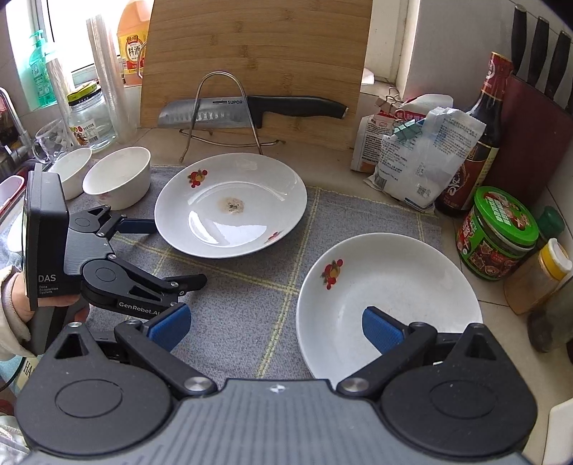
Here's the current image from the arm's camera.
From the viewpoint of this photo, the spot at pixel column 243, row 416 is 2 in away.
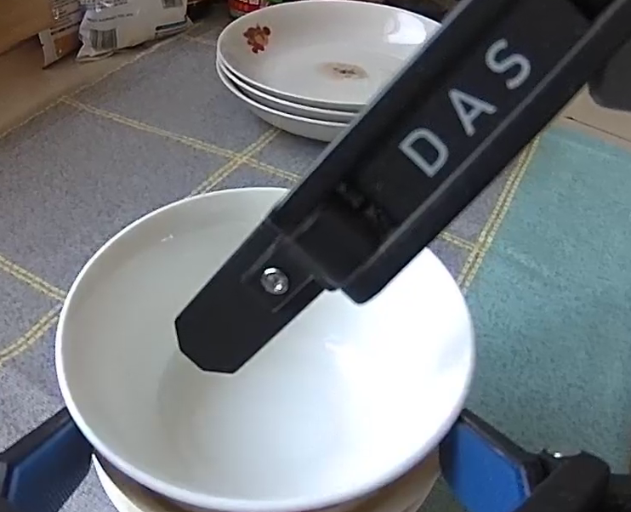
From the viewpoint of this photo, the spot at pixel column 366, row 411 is 7 in away.
